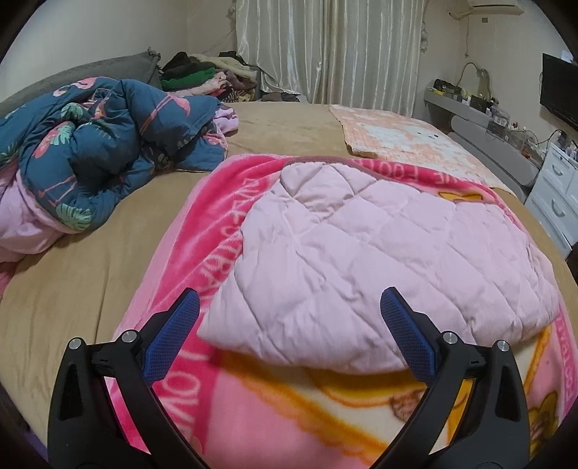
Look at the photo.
the surface at [215, 368] distance to camera: 212mm
the surface at [203, 309] distance to camera: 269mm
the surface at [382, 52] distance to camera: 1743mm
the surface at [275, 320] distance to camera: 173mm
the surface at [448, 307] distance to camera: 167mm
the surface at [268, 40] distance to camera: 1793mm
straight-line distance the surface at [275, 320] to the surface at [235, 381]: 111mm
